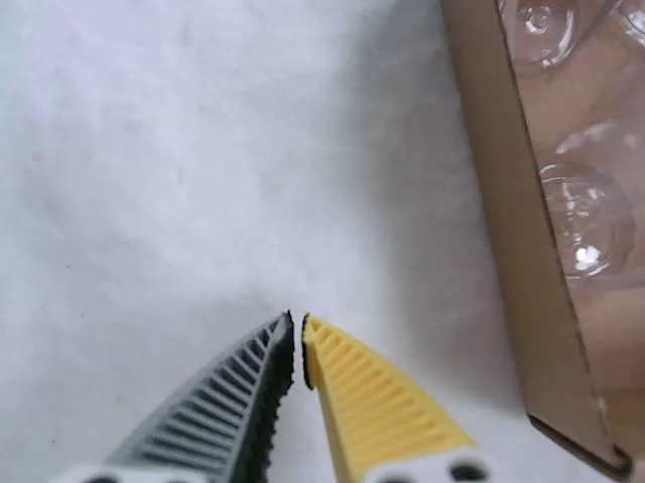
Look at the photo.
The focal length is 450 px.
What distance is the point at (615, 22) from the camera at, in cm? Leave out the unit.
16.2

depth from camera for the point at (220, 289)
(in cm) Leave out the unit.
17.9

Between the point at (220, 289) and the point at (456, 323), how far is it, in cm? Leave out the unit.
9.2

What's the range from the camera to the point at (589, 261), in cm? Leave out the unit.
16.5

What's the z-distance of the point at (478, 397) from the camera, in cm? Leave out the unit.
16.9

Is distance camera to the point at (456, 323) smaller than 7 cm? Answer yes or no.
no

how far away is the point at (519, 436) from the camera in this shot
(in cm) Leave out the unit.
16.7

